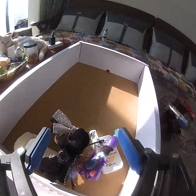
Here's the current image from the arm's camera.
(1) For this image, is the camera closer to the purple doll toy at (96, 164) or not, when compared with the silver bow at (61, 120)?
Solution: Yes.
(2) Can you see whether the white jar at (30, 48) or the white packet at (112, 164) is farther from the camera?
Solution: Looks like the white jar.
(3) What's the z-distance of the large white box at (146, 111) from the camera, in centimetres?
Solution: Around 25.5 cm.
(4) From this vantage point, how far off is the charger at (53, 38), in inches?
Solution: Depth: 25.8 in.
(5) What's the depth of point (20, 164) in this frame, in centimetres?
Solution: Around 4.7 cm.
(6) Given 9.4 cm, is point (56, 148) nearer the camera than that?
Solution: No.
